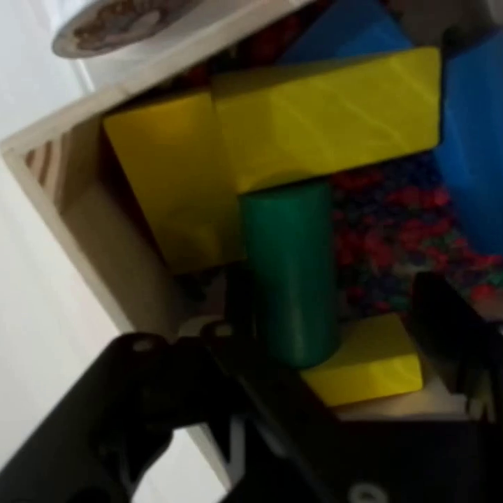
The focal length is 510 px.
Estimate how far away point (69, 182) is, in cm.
12.3
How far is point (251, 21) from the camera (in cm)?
11.0
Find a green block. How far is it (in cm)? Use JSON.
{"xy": [291, 279], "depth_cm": 15.9}
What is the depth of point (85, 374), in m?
0.109
